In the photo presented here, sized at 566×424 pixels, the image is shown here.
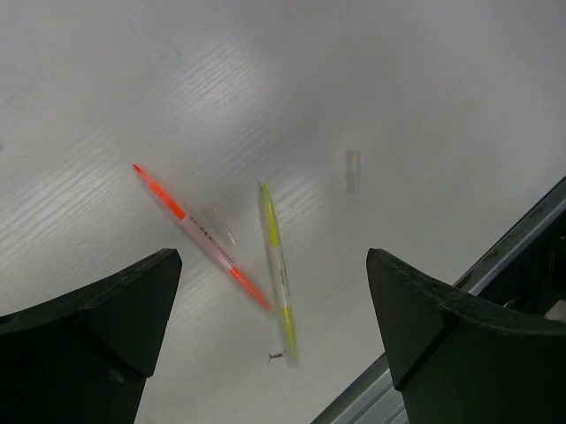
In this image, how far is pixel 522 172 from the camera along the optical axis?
0.325 metres

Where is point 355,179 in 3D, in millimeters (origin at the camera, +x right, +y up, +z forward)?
(54, 29, 270)

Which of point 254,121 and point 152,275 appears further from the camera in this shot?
point 254,121

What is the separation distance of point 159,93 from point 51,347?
18.4 cm

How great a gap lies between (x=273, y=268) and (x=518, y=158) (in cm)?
25.4

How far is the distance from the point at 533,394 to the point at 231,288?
21.1cm

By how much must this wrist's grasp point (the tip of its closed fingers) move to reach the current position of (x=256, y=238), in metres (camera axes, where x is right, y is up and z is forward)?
(-0.015, 0.000, 0.101)

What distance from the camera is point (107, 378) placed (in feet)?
0.295

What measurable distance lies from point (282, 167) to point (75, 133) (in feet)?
0.433

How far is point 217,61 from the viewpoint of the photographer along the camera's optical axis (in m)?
0.226

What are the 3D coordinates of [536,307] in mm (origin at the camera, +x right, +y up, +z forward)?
(254, -92, 347)

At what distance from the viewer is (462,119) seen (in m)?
0.295

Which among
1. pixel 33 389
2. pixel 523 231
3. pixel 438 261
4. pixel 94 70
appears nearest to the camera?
pixel 33 389

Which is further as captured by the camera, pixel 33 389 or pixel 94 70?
pixel 94 70

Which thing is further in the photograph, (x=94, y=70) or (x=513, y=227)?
(x=513, y=227)

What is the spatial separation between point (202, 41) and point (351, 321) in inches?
9.29

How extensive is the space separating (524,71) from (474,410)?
0.345 metres

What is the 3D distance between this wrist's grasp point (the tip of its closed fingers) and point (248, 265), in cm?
10.6

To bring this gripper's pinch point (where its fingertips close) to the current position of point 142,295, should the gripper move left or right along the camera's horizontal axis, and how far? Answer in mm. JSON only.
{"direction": "left", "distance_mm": 40}

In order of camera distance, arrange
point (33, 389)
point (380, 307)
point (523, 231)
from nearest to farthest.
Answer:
1. point (33, 389)
2. point (380, 307)
3. point (523, 231)

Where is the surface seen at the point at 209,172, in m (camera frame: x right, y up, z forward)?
(-0.052, 0.030, 0.234)

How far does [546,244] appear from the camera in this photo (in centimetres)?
33.4

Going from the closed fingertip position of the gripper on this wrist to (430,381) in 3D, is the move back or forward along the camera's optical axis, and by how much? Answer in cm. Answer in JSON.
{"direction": "back", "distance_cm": 6.3}

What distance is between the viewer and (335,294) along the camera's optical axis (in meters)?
0.278

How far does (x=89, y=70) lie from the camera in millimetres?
203

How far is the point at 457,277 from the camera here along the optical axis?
0.317 m

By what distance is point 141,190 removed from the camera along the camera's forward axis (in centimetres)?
22.1
